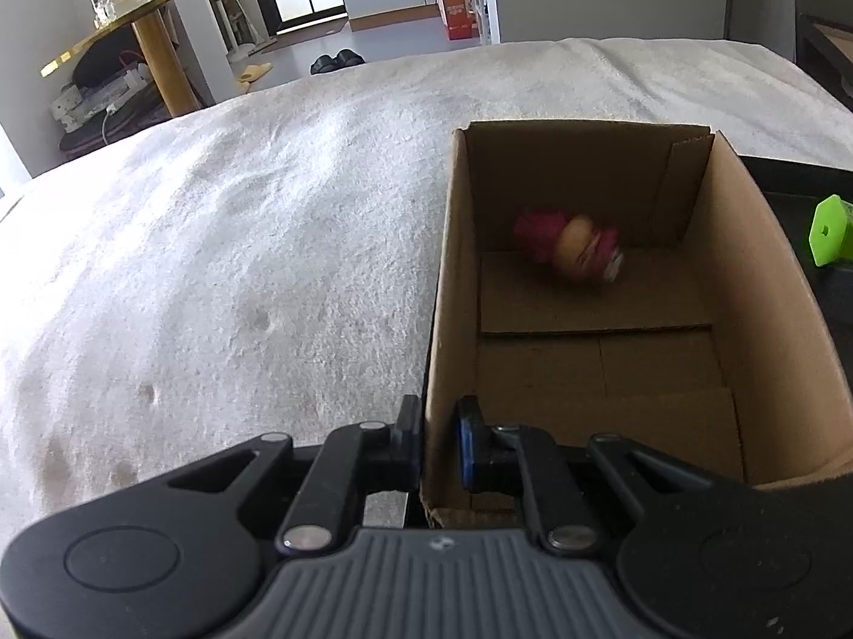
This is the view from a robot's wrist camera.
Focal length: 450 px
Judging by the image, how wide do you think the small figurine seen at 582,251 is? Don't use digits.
three centimetres
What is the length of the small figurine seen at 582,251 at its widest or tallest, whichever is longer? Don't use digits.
six centimetres
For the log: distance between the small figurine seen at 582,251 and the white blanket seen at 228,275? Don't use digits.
twenty-five centimetres
